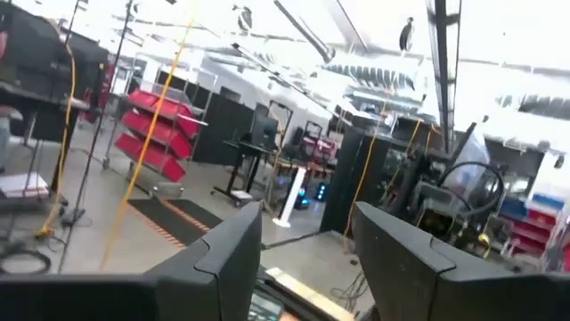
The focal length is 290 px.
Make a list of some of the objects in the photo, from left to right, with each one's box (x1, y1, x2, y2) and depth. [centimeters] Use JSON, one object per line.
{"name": "black standing desk", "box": [0, 81, 89, 193], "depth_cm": 233.6}
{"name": "black cable", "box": [0, 243, 52, 275], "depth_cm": 187.9}
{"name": "metal rack", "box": [108, 81, 207, 197], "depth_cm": 375.8}
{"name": "red storage bin", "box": [128, 90, 159, 107], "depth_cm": 395.9}
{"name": "black floor mat", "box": [129, 198, 222, 245], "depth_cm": 301.9}
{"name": "black partition panel", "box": [192, 94, 254, 166], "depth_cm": 532.2}
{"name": "black standing desk", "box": [210, 141, 272, 207], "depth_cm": 448.5}
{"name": "computer monitor", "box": [251, 114, 279, 150], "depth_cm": 454.1}
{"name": "white post", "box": [273, 167, 306, 227], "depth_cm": 450.2}

